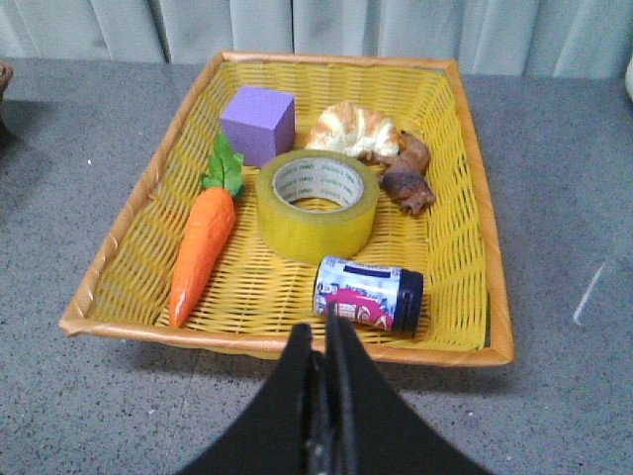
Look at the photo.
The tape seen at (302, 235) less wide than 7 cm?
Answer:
no
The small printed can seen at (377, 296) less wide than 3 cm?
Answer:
no
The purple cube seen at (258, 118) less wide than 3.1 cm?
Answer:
no
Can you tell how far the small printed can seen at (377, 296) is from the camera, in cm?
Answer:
Around 34.8 cm.
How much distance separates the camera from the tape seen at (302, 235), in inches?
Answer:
It's 15.9 in away.
